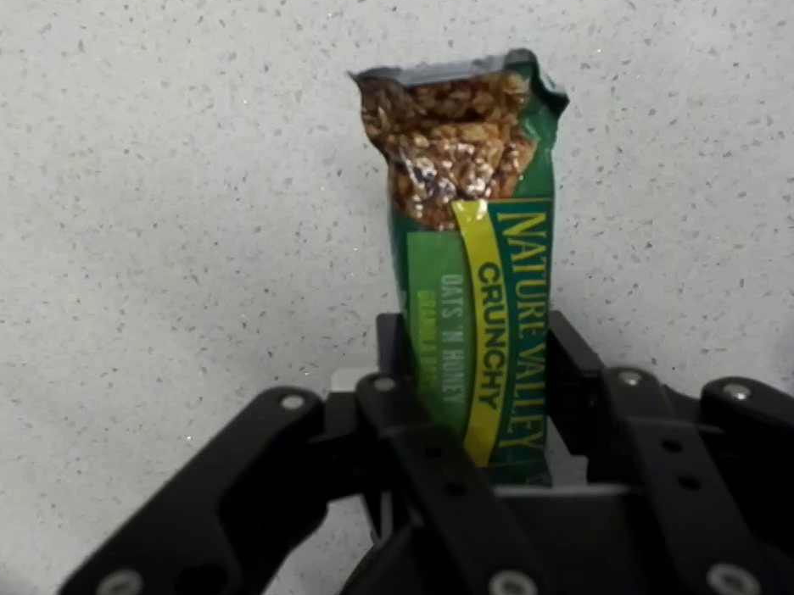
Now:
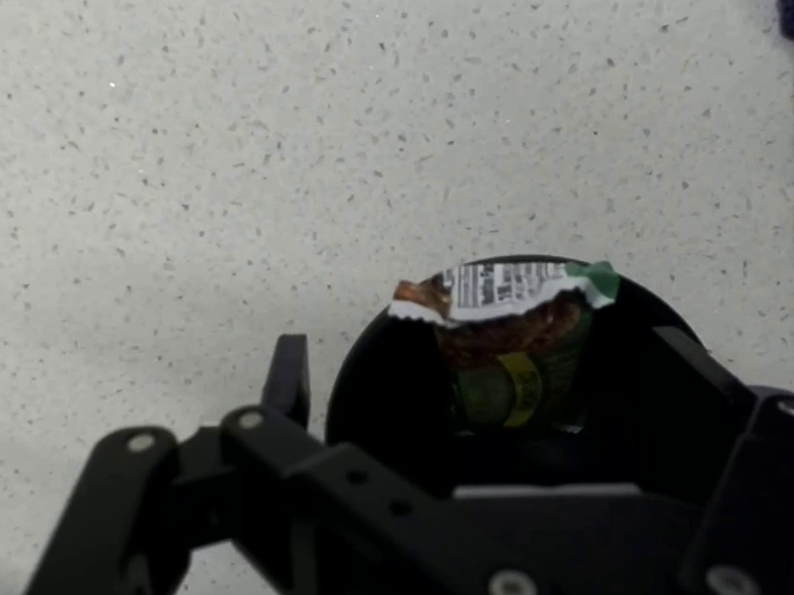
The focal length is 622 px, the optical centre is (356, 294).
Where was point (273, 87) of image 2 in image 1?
[360, 296]
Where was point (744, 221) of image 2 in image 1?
hidden
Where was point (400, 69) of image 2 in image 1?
hidden
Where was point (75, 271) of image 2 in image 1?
[146, 378]
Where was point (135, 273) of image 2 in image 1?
[196, 395]
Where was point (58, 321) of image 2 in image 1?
[118, 410]
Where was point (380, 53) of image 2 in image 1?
hidden
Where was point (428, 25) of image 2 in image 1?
hidden
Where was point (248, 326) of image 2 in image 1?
hidden
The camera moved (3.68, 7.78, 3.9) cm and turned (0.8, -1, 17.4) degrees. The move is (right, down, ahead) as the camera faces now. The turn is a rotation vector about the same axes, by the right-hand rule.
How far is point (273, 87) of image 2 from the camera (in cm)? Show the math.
Match in image 1: (360, 296)
Lens distortion: small
Without the rotation = (360, 296) rotated by (-0.8, 1, -17.4) degrees = (372, 302)
Parallax in y = 302 - 87 = 215 px
Pixels from centre = 302 - 294 = 8 px
Depth = (focal length * move down - pixels from centre * move ahead) / parallax = (622 * 7.78 - 8 * 3.9) / 215 = (4839.16 - 31.2) / 215 = 4807.96 / 215 = 22.4 cm
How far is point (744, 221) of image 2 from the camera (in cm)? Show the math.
Match in image 1: hidden, so can't triangulate
Depth ~ 23.1 cm
